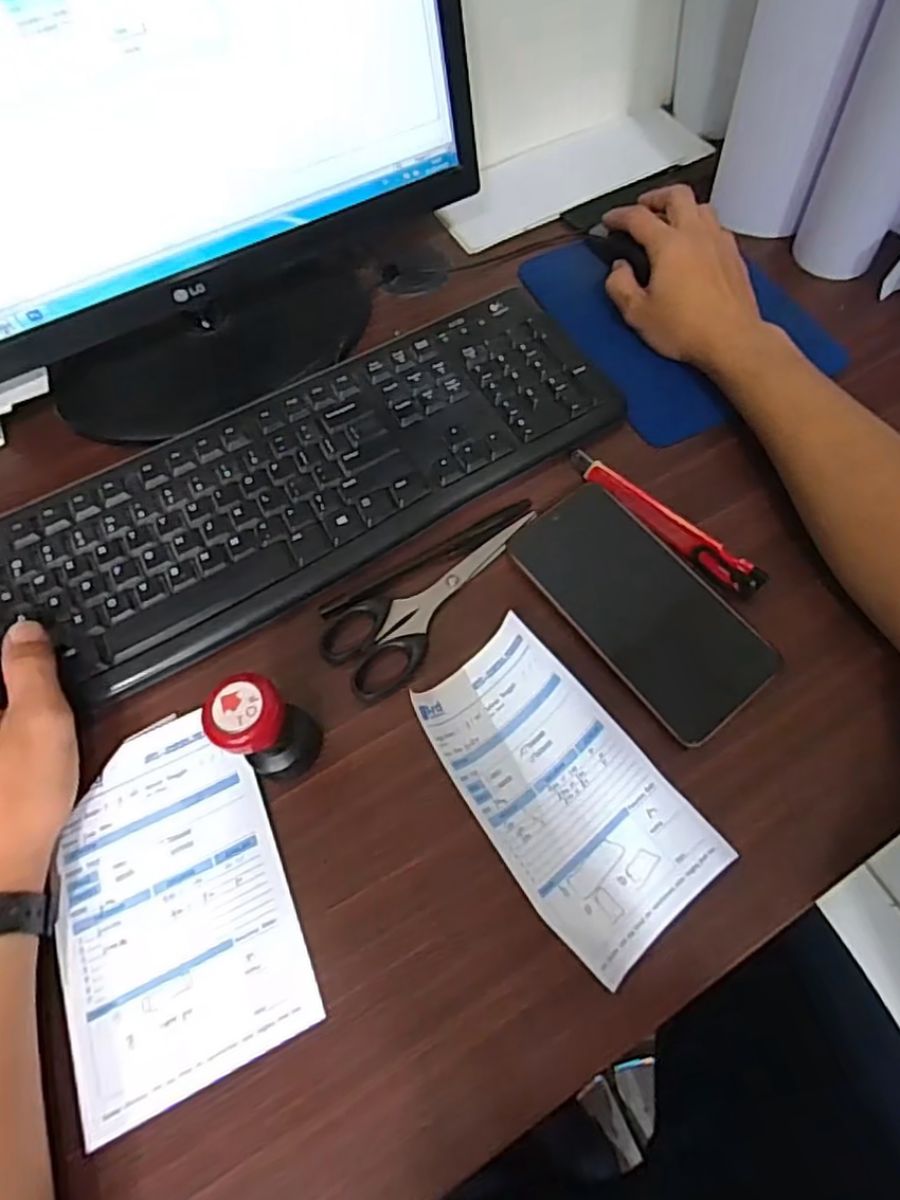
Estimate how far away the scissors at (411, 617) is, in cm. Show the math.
Opposite edges: (325, 630), (535, 517)
Actual size across the line of sight ≈ 14.5 cm
Apparent size = √((535 - 325)² + (630 - 517)²) = 238 px
Focal length ≈ 690 px
Distance from the camera = focal length · actual size / apparent size = 690 · 14.5 / 238 = 42.0 cm
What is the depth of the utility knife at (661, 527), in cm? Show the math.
Opposite edges: (571, 461), (758, 590)
Actual size across the line of sight ≈ 14.2 cm
Apparent size = √((758 - 571)² + (590 - 461)²) = 227 px
Distance from the camera = focal length · actual size / apparent size = 690 · 14.2 / 227 = 43.2 cm
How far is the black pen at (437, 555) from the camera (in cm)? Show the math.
Opposite edges: (322, 621), (531, 505)
Actual size across the line of sight ≈ 14.9 cm
Apparent size = √((531 - 322)² + (621 - 505)²) = 239 px
Distance from the camera = focal length · actual size / apparent size = 690 · 14.9 / 239 = 43.0 cm
